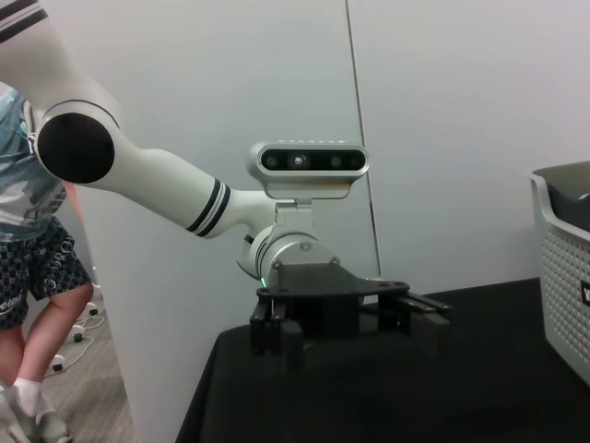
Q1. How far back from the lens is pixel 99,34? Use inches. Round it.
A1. 27 inches

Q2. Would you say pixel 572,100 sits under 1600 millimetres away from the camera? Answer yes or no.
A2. Yes

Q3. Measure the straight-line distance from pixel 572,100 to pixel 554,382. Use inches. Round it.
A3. 16 inches

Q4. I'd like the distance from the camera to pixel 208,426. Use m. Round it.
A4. 0.57 metres

